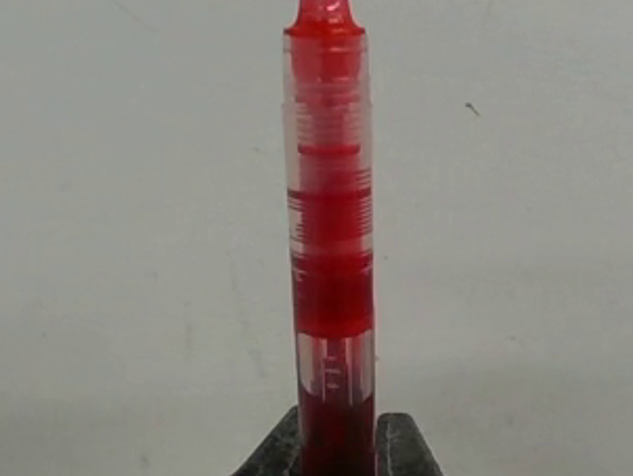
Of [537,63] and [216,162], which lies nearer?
[216,162]

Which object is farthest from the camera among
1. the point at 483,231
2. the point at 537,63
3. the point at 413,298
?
the point at 537,63

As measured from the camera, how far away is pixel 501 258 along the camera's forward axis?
0.419 m

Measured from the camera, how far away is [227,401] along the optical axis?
35.4 cm

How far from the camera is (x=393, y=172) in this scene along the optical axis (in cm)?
43.2

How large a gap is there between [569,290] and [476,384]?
0.078 meters

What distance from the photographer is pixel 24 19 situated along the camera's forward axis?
1.424 feet

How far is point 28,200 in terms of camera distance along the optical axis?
38.5 cm

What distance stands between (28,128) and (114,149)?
4.0 cm

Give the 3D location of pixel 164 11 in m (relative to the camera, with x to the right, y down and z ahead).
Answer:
(-0.078, -0.117, 0.454)

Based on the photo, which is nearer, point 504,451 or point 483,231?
point 504,451

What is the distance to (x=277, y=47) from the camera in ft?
1.502

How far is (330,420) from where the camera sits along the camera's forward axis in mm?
100

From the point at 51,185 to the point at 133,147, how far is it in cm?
4.3

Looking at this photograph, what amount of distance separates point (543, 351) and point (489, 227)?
0.072m

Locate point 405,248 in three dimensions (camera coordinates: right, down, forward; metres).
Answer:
(0.045, 0.006, 0.410)

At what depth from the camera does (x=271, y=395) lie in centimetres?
35.9

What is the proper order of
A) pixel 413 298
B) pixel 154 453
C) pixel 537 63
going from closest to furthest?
1. pixel 154 453
2. pixel 413 298
3. pixel 537 63

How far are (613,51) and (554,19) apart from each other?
41 millimetres

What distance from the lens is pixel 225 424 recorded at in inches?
13.74

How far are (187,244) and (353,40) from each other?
0.306 metres

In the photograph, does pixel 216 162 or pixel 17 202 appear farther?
pixel 216 162

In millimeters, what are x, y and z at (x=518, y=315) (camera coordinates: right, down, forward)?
(101, 39, 403)
